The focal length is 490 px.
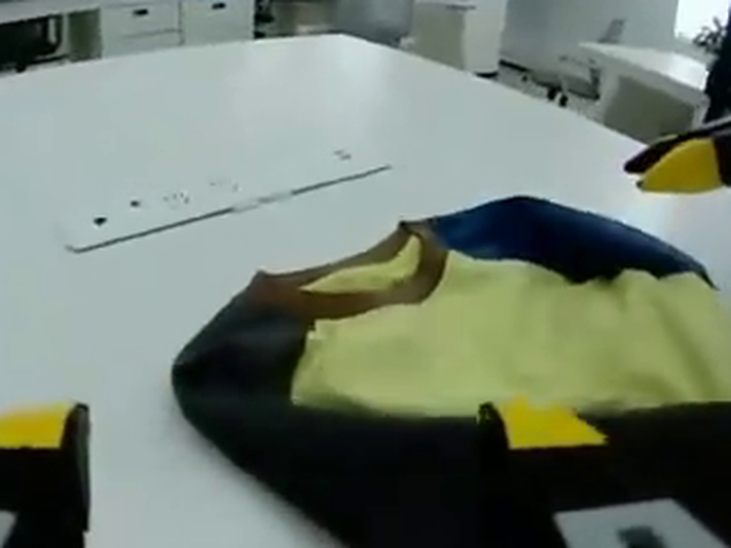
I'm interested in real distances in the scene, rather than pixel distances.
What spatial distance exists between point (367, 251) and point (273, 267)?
0.067 metres

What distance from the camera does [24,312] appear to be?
23.1cm

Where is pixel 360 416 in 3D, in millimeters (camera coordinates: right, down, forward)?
(0, 57, 190)

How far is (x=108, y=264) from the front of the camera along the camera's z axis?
0.281 metres

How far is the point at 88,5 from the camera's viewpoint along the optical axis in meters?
1.654

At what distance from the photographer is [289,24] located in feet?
9.780

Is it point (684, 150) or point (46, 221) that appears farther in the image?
point (46, 221)

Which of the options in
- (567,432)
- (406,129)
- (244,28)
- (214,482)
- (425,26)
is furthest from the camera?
(425,26)

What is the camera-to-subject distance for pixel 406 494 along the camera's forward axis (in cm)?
16.5

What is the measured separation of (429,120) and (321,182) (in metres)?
0.240

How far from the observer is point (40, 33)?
2174 mm

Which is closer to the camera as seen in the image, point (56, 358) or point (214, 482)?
point (214, 482)

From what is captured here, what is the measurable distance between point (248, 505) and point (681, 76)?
2.384 meters

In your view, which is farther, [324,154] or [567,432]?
[324,154]

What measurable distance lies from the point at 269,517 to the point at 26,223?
285 mm

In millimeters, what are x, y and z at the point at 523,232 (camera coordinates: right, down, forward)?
(113, -26, 331)

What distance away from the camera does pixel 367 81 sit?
0.723 metres

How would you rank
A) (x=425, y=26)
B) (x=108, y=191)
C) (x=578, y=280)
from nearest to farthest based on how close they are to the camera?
1. (x=578, y=280)
2. (x=108, y=191)
3. (x=425, y=26)

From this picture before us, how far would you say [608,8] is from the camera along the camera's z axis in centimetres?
378.0

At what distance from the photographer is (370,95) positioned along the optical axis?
0.650m

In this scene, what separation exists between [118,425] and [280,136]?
367 millimetres

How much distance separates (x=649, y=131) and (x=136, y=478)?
2472mm

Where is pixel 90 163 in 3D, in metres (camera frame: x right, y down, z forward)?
(-0.253, -0.098, 0.389)
